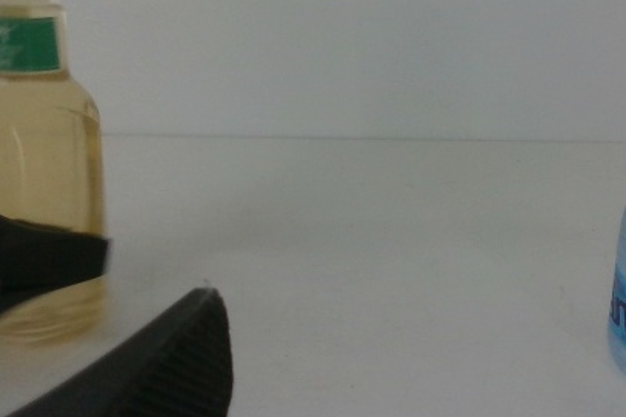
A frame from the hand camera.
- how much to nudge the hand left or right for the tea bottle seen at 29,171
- 19.3 centimeters to the left
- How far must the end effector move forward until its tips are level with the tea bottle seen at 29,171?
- 22.0 centimeters
